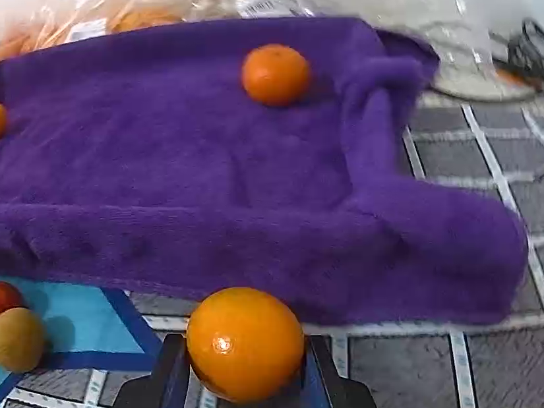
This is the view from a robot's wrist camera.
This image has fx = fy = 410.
toward the single orange at x=245, y=342, the camera-relative depth direction for the towel at x=170, y=190: closer
For the towel at x=170, y=190 versus the single orange at x=245, y=342 in the camera frame, the vertical direction is up.
For horizontal centring in the image, the towel at x=170, y=190 has to move to the right.
